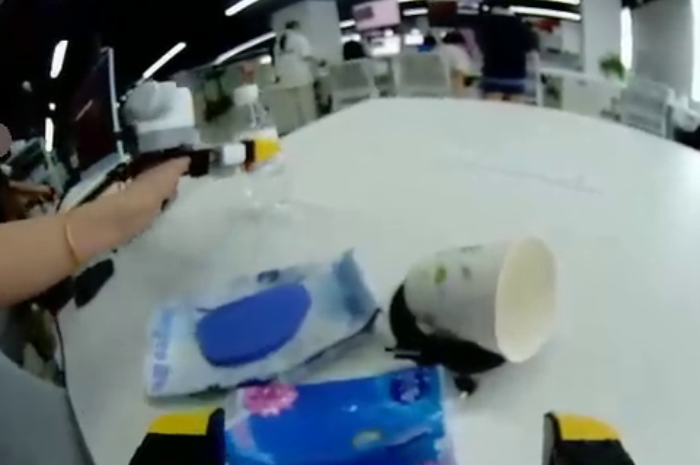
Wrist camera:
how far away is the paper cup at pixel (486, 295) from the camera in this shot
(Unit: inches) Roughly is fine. 6in
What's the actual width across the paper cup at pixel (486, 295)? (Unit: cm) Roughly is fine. 5cm
